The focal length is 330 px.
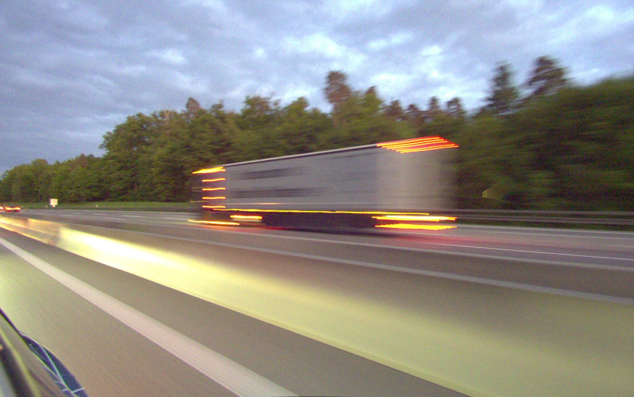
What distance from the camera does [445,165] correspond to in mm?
12322

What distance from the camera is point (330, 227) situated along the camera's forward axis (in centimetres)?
1606

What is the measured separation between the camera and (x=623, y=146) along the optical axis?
29015 mm

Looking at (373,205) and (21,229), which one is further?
(21,229)

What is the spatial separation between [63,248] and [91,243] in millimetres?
2507

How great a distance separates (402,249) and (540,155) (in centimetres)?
3642

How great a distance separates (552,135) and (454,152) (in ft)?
100

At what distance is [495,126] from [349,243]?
3350cm

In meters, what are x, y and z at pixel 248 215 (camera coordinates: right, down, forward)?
(-3.93, 1.06, 20.24)

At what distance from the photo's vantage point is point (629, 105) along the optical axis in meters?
30.2

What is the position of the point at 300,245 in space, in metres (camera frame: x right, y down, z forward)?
(-0.41, 1.67, 11.82)

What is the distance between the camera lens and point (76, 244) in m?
10.2

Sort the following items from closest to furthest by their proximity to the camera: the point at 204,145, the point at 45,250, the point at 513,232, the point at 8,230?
the point at 45,250 → the point at 513,232 → the point at 8,230 → the point at 204,145

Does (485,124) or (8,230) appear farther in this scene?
(485,124)

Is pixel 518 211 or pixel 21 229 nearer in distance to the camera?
pixel 21 229

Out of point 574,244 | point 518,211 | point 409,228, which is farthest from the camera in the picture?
point 518,211

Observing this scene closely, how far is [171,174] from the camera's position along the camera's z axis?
72.2m

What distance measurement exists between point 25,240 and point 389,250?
52.0 feet

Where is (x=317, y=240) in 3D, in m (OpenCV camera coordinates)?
(0.21, 1.74, 13.79)

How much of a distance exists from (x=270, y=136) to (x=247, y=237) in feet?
151

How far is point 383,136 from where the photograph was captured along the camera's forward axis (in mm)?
44741

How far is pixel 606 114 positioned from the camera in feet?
104

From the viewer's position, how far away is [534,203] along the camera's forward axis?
114 feet
